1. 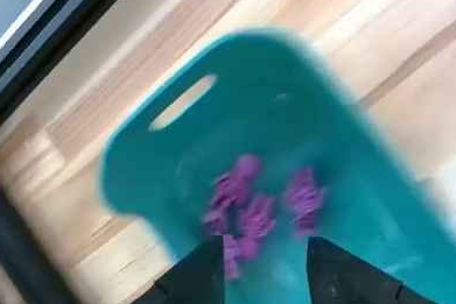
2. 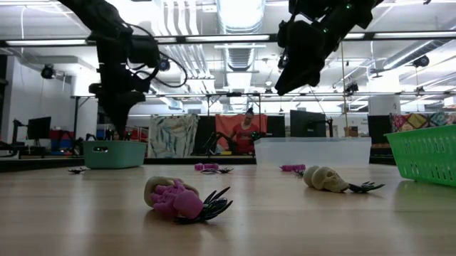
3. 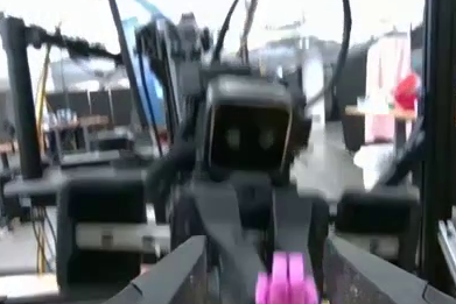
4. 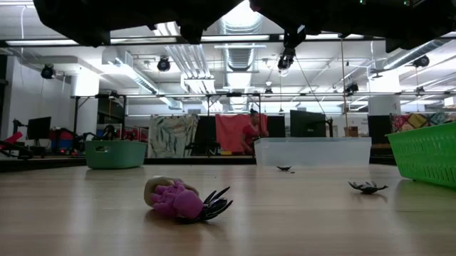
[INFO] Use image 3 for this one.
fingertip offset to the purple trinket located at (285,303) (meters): 0.006 to the right, then 0.020 down, then 0.003 forward
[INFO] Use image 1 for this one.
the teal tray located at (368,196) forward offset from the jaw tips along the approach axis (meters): 0.076
